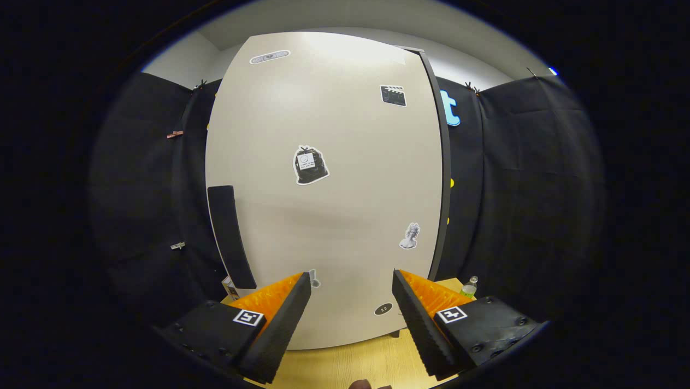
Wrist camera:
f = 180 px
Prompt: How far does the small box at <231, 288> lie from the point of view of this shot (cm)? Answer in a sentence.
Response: The z-distance from the camera to the small box at <231, 288> is 37.8 cm.

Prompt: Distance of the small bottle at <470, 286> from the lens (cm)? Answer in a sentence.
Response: The small bottle at <470, 286> sits 43.0 cm from the camera.

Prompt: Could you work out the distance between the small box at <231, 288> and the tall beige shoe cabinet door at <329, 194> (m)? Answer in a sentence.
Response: Taking depth into account, the small box at <231, 288> and the tall beige shoe cabinet door at <329, 194> are 0.466 m apart.

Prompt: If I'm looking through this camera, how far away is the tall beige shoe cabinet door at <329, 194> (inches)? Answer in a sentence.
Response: The distance between the lens and the tall beige shoe cabinet door at <329, 194> is 9.3 in.

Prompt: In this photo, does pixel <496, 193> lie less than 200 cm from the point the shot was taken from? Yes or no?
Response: yes

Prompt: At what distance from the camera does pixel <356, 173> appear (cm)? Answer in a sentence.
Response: Looking through the camera, pixel <356, 173> is about 24.1 cm away.

